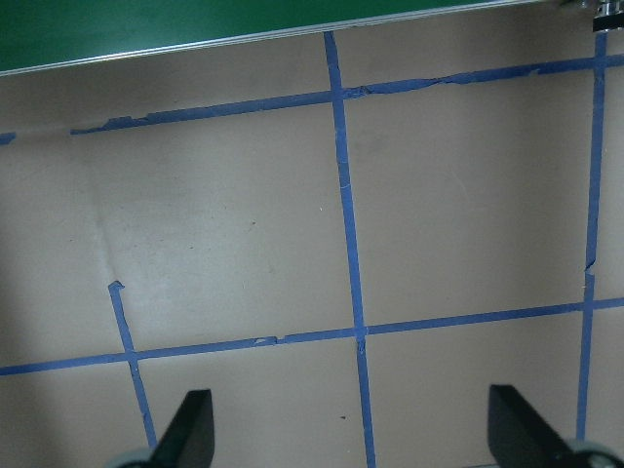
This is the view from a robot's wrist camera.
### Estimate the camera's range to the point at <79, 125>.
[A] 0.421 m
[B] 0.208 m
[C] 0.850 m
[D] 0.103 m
[A] 0.421 m

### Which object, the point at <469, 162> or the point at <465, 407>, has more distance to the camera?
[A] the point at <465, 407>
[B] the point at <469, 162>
[A] the point at <465, 407>

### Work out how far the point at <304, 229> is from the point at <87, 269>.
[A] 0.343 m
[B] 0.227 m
[B] 0.227 m

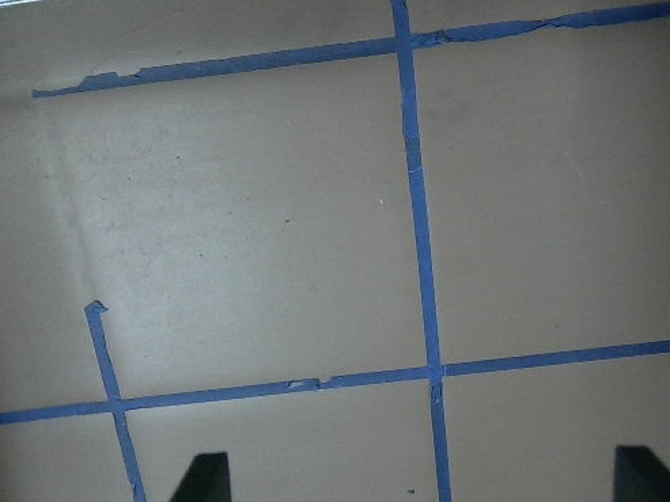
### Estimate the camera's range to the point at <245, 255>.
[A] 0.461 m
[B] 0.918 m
[A] 0.461 m

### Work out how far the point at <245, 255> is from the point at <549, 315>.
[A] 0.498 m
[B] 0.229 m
[B] 0.229 m

